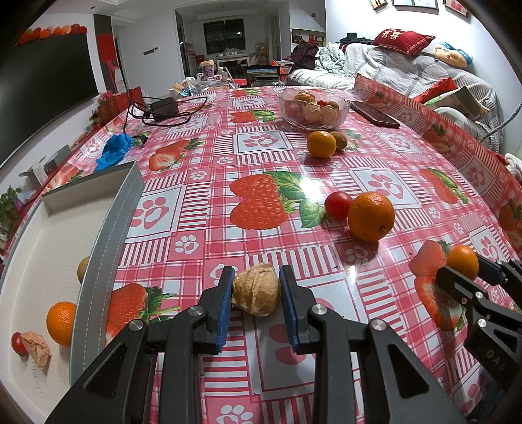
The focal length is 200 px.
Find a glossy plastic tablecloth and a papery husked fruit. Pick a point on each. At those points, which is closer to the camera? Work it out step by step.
Glossy plastic tablecloth: at (261, 157), depth ~ 23.0 cm
Papery husked fruit: at (256, 289), depth ~ 9.6 cm
Compare the depths: 9.6 < 23.0
Closer: papery husked fruit
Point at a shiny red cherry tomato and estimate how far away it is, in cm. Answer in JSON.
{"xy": [338, 204], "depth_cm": 14.7}
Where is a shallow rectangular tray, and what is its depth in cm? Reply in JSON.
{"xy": [107, 248], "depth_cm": 12.5}
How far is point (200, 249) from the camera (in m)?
0.145
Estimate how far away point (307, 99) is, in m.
0.289
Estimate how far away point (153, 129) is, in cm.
35.8
